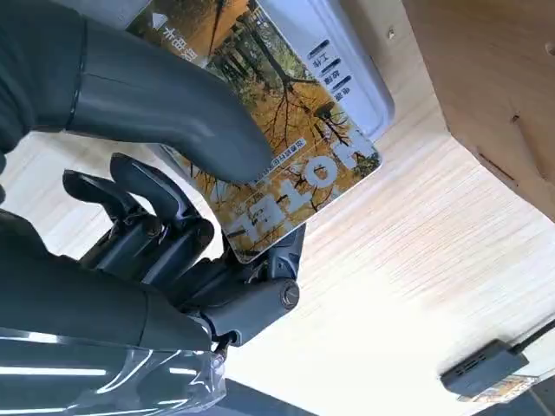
- For this image, is the camera closer to the spot at (303, 397) or not, when compared with the spot at (394, 245)?
- no
- Tell me the distance from the camera to the spot at (57, 172).
- The distance between the camera and the spot at (57, 172) comes out to 6.5 inches.
- The spot at (443, 238): how much farther than the spot at (511, 63)?
- The spot at (443, 238) is farther from the camera than the spot at (511, 63) by 5.5 inches.
- Could you work out the distance between the spot at (322, 219) and the spot at (394, 245)?
- The spot at (394, 245) lies at a distance from the spot at (322, 219) of about 2.3 inches.
- Give me the range from the camera to the spot at (322, 219).
- The depth at the spot at (322, 219) is 8.5 inches.
- Find the distance between the spot at (402, 310) and the camera.
- Seen from the camera, the spot at (402, 310) lies at a depth of 11.6 inches.
- Estimate, in the real 3D scene, the distance from the spot at (443, 238) to the spot at (57, 172).
- The segment joining the spot at (443, 238) and the spot at (57, 172) has a length of 9.0 inches.
